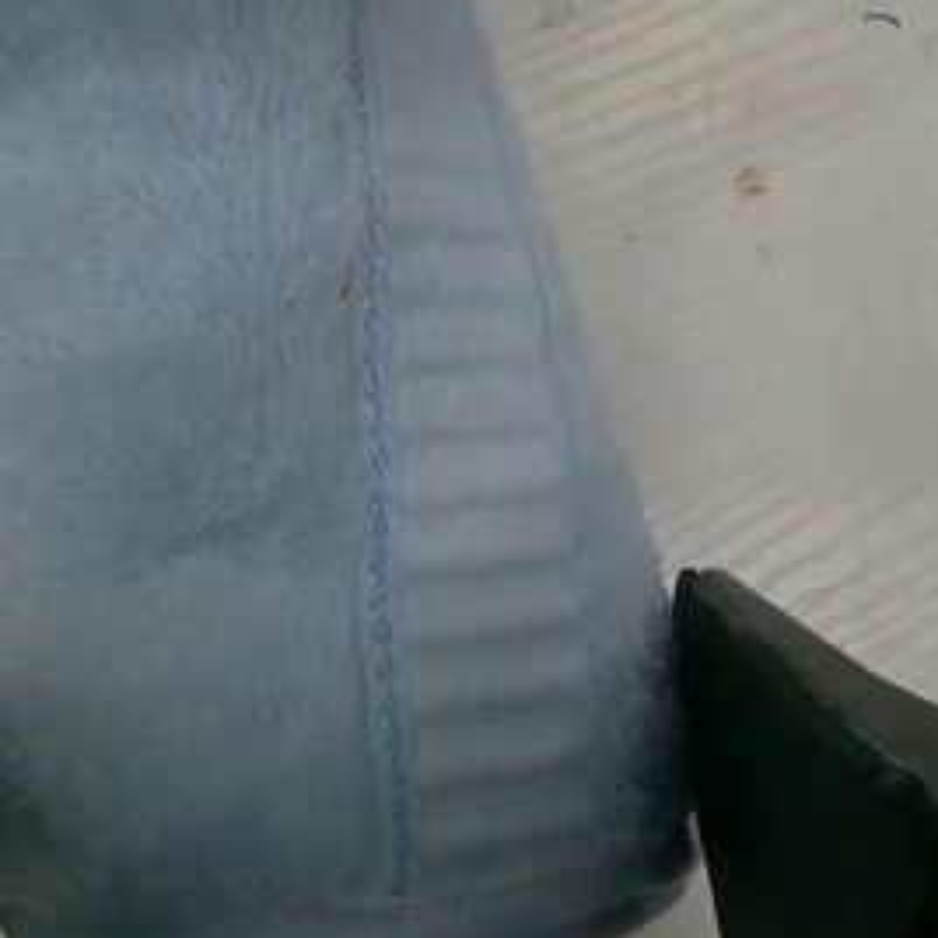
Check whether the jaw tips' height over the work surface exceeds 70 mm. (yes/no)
no
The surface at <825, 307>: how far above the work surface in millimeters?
around 0 mm
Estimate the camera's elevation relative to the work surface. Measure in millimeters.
around 181 mm
